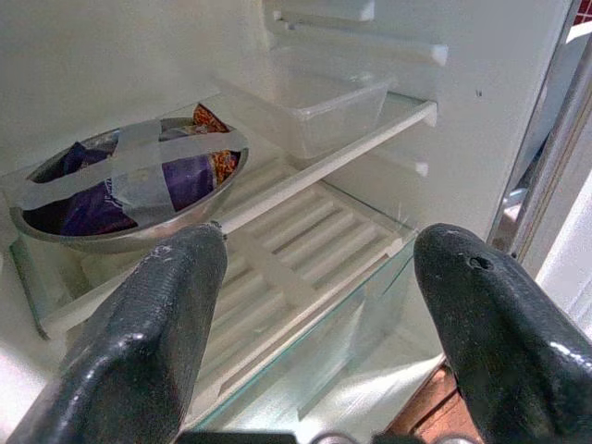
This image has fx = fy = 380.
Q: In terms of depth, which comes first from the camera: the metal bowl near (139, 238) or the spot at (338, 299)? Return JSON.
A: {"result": "metal bowl near (139, 238)"}
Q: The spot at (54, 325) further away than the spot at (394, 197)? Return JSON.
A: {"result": false}
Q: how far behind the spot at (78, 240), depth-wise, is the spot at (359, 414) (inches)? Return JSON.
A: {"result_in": 12.4}
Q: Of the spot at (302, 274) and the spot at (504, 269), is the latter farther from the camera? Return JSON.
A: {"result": false}
